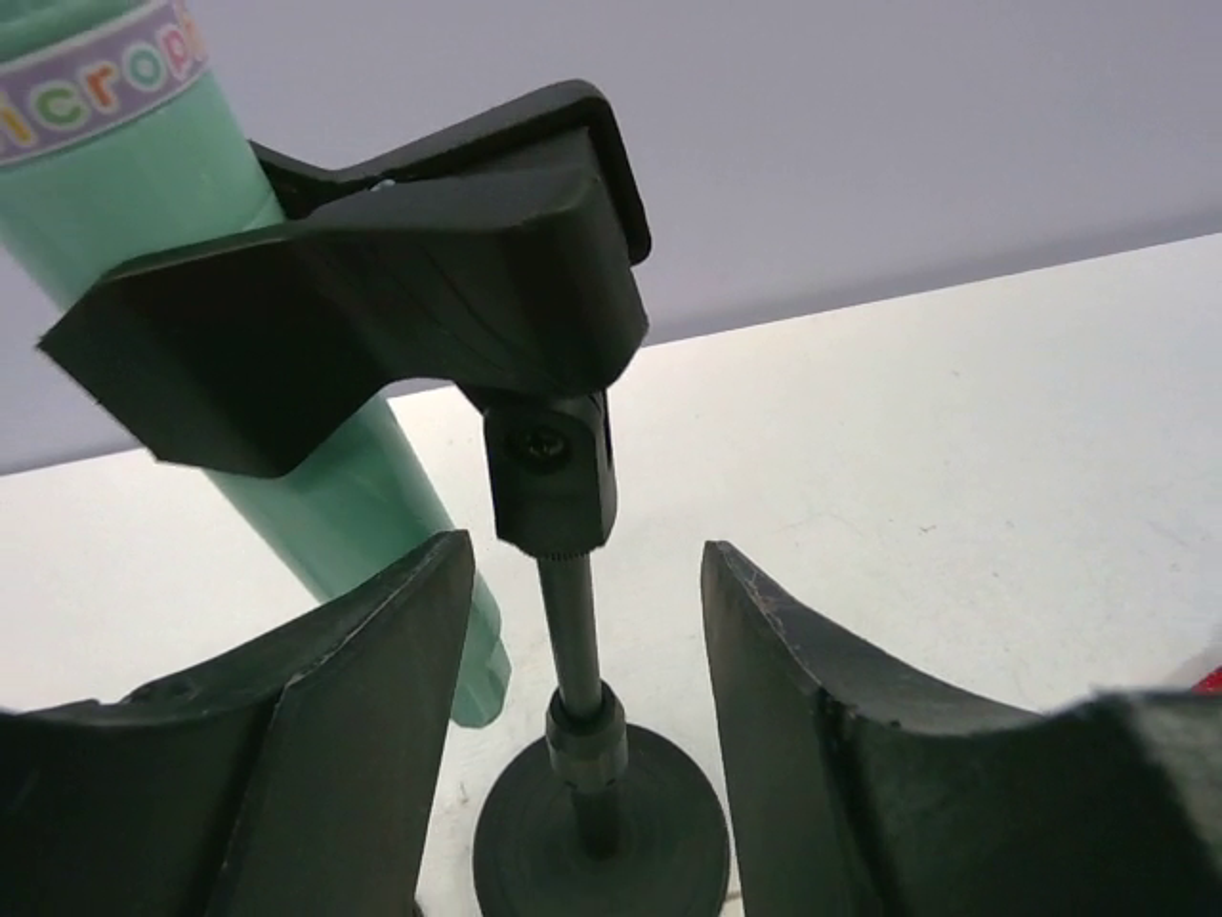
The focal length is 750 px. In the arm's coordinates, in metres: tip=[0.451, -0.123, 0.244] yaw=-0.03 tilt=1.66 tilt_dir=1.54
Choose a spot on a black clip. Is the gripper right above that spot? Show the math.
Black clip: at (382, 287)
Going straight down, the gripper lands at: (581, 553)
Offset right in the picture ≈ -0.020 m
Offset up in the picture ≈ -0.012 m (measured parallel to the ground, though from here the point appears above the landing spot)
Picture right, in the arm's axes = (cos(yaw), sin(yaw)) = (cos(-0.03), sin(-0.03)) = (1.000, -0.030)
Picture up, in the arm's axes = (-sin(yaw), cos(yaw)) = (0.030, 1.000)
Move = offset right · picture right + offset up · picture up = -0.020 · (1.000, -0.030) + (-0.012) · (0.030, 1.000) = (-0.020, -0.011) m
Goal = tip + move = (0.451, -0.123) + (-0.020, -0.011) = (0.431, -0.134) m
Distance to move = √((-0.020)² + (-0.011)²) = 0.023 m
Lined up (within 0.02 m)? 0.023 ≥ 0.02, so no
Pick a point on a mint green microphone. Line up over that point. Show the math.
Mint green microphone: at (363, 497)
Going straight down, the gripper lands at: (581, 553)
Offset right in the picture ≈ -0.037 m
Offset up in the picture ≈ -0.005 m (measured parallel to the ground, though from here the point appears above the landing spot)
Picture right, in the arm's axes = (cos(yaw), sin(yaw)) = (cos(-0.03), sin(-0.03)) = (1.000, -0.030)
Picture up, in the arm's axes = (-sin(yaw), cos(yaw)) = (0.030, 1.000)
Move = offset right · picture right + offset up · picture up = -0.037 · (1.000, -0.030) + (-0.005) · (0.030, 1.000) = (-0.037, -0.004) m
Goal = tip + move = (0.451, -0.123) + (-0.037, -0.004) = (0.414, -0.127) m
Distance to move = √((-0.037)² + (-0.004)²) = 0.037 m
Lined up before the move (within 0.02 m)? 0.037 ≥ 0.02, so no
